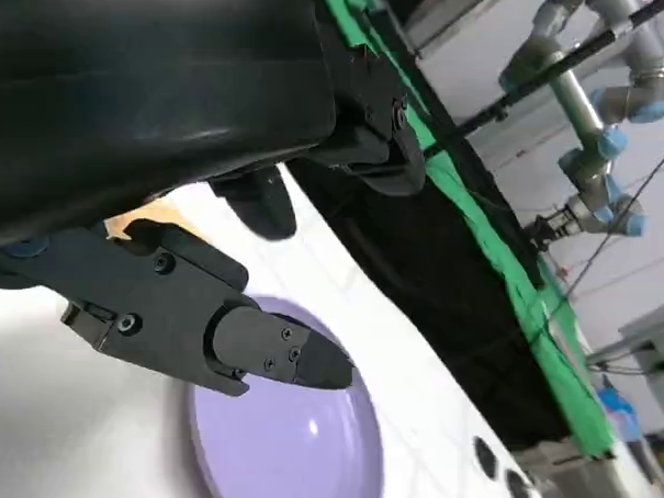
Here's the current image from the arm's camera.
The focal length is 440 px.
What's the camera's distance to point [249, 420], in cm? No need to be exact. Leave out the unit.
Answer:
31
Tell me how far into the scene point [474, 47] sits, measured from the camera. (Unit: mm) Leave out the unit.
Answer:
1848
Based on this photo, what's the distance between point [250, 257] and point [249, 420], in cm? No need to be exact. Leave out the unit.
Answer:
16
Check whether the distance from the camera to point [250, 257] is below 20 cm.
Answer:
No.
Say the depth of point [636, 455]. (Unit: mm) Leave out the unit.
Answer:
1163
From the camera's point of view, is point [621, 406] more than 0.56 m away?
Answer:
Yes.
